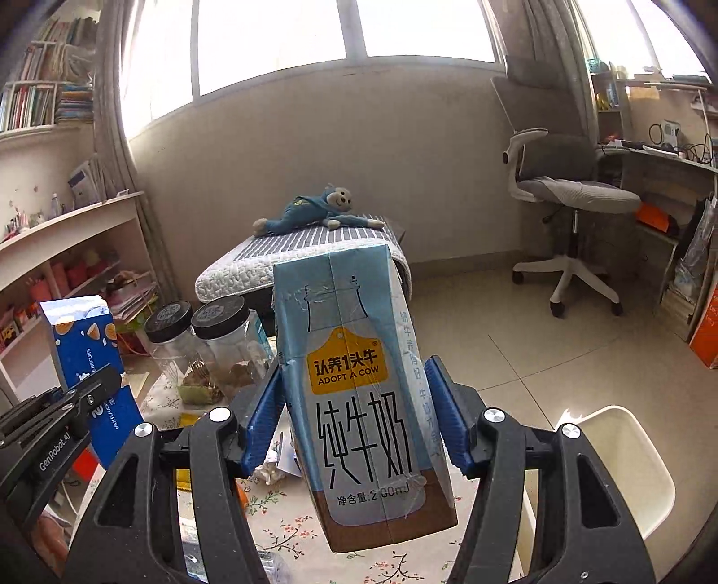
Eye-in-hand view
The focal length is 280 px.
How far do you reckon the spot at (330, 157) is from the milk carton near (359, 395) in millimetres?
1180 millimetres
Tell me the distance from the viewpoint to the milk carton near (359, 395). In millimetres, please.
91 millimetres
Could you tell me how far apart the jars near (198, 342) and the spot at (170, 243) really are in millimetres?
1160 millimetres
